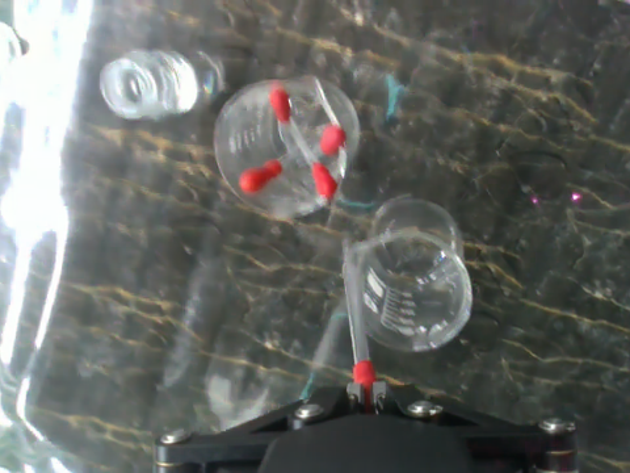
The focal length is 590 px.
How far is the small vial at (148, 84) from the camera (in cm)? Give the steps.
Physical span ≈ 9.3 cm
Opposite edges: (100, 84), (221, 84)
Apparent span = 221 − 100 = 121 px
Depth = focal length × physical span / apparent span = 590 × 9.3 / 121 = 45.3 cm
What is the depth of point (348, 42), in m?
0.46
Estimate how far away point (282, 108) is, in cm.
38.1
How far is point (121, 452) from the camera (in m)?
0.59
